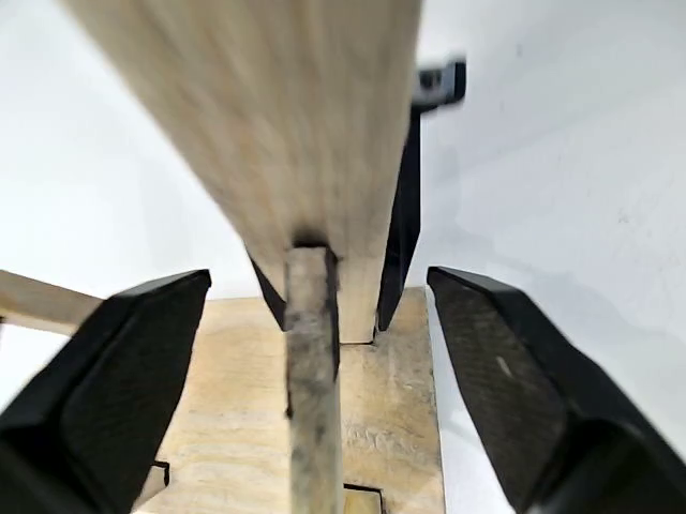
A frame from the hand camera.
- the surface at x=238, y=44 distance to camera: 0.043 m.
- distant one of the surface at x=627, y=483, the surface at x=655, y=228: The surface at x=655, y=228.
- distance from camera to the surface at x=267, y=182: 0.062 m.
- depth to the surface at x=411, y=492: 0.160 m.
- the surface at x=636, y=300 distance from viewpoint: 0.171 m.
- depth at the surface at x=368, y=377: 0.184 m.
